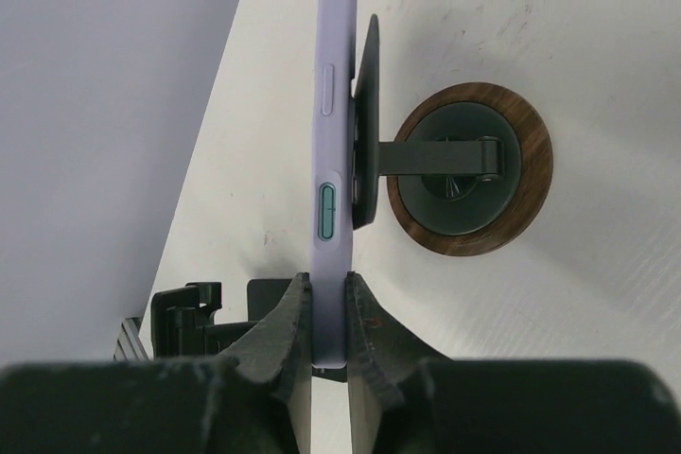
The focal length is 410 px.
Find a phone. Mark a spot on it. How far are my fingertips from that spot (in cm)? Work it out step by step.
Where the fingertips would meet: pixel (331, 279), depth: about 14.9 cm
Phone: pixel (333, 113), depth: about 12.5 cm
Ahead = object depth - fingertip depth = 12.5 - 14.9 = -2.4 cm
Right of the fingertips: about 0.1 cm
Down from the fingertips: about -5.4 cm
Straight-line distance = sqrt(ahead^2 + right^2 + down^2) = sqrt((-2.4)^2 + 0.1^2 + (-5.4)^2) = 5.9 cm
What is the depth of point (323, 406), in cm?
28.9
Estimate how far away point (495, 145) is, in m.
0.19
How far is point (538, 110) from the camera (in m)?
0.19
